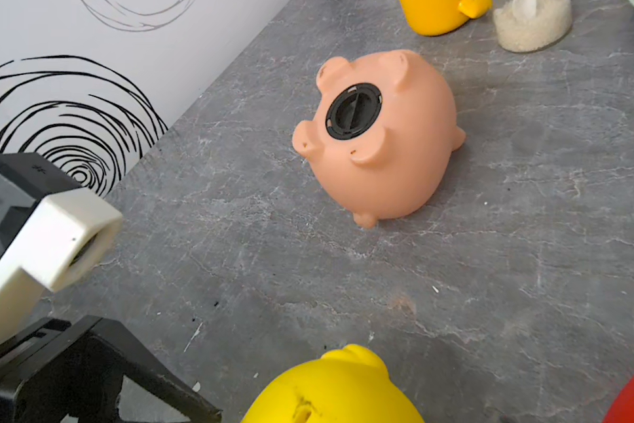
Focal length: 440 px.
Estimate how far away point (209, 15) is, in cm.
72.2
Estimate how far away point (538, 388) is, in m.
0.236
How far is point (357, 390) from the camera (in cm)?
19.0
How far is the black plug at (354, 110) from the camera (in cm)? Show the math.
Actual size: about 4.4 cm
Opposite edges: (333, 138), (374, 85)
Size in pixels = sqrt((374 - 333)^2 + (138 - 85)^2) = 67 px
Distance from the camera = focal length * actual size / size in pixels = 440 * 4.4 / 67 = 28.9 cm
